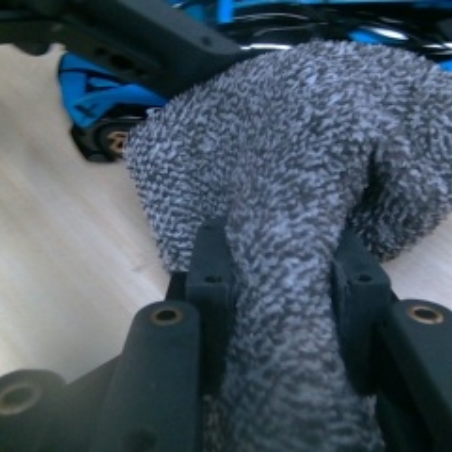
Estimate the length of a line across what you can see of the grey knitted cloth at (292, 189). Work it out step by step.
Physical size ≈ 6.9 cm
Endpoints: (224, 378), (346, 42)
Apparent size = √((346 − 224)² + (378 − 42)²) = 357 px
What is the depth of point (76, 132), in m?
0.139
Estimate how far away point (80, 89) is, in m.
0.136
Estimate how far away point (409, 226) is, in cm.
8.3
